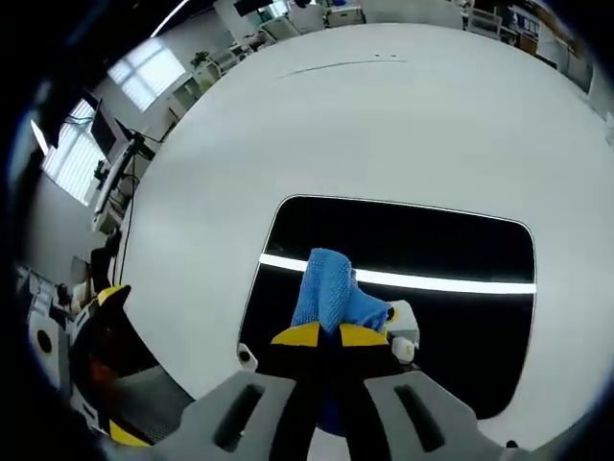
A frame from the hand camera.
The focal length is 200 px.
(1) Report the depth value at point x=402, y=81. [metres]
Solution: 0.234 meters
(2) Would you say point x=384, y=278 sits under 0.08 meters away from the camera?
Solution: No
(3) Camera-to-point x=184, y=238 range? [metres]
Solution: 0.235 meters
